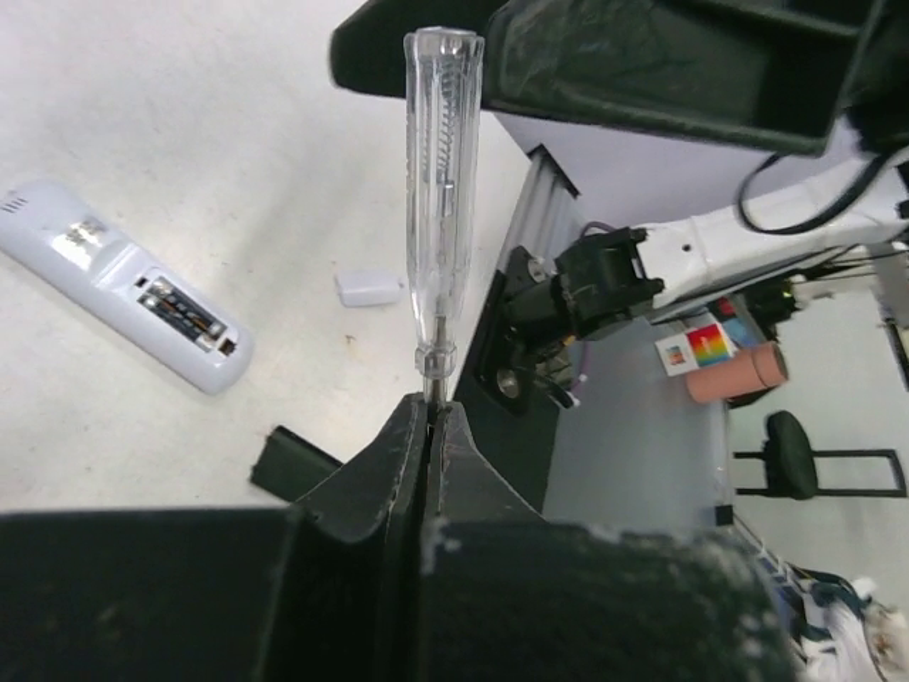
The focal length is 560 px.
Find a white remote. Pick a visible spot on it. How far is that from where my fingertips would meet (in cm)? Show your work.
Where the fingertips would meet: pixel (432, 411), depth ≈ 14.9 cm
White remote: pixel (51, 233), depth ≈ 27.2 cm
Forward = object depth - fingertip depth = 27.2 - 14.9 = 12.3 cm
Right of the fingertips ≈ -19.2 cm
Down from the fingertips ≈ -7.3 cm
Total distance = √(forward² + right² + down²) = √(12.3² + (-19.2)² + (-7.3)²) = 23.9 cm
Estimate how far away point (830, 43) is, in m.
0.114
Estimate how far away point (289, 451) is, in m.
0.344
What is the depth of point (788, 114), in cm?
12.0
